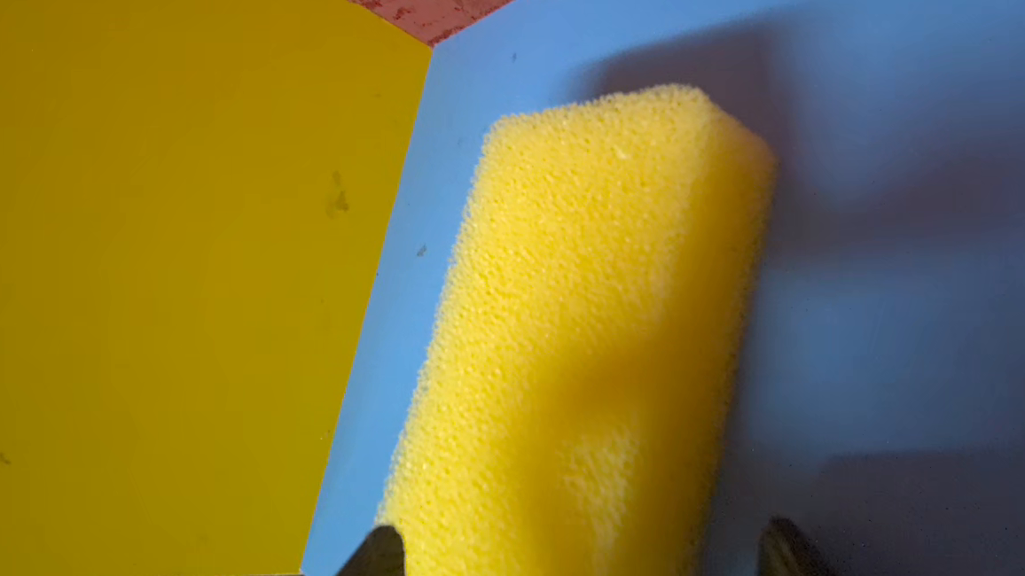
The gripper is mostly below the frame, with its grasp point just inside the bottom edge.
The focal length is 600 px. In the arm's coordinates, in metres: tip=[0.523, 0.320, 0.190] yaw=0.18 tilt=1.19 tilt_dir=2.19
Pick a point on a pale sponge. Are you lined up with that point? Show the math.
Pale sponge: pixel (551, 483)
Going straight down, the gripper lands at: (566, 559)
Offset right in the image ≈ -0.002 m
Offset up in the image ≈ 0.012 m
Image right, in the arm's axes = (cos(yaw), sin(yaw)) = (cos(0.18), sin(0.18)) = (0.984, 0.179)
Image up, in the arm's axes = (-sin(yaw), cos(yaw)) = (-0.179, 0.984)
Move = offset right * image right + offset up * image up = -0.002 * (0.984, 0.179) + 0.012 * (-0.179, 0.984) = (-0.004, 0.011) m
Target = tip + move = (0.523, 0.320) + (-0.004, 0.011) = (0.519, 0.331) m
Distance to move = sqrt((-0.004)^2 + 0.011^2) = 0.012 m
Lined up (within 0.02 m)? 0.012 < 0.02, so yes
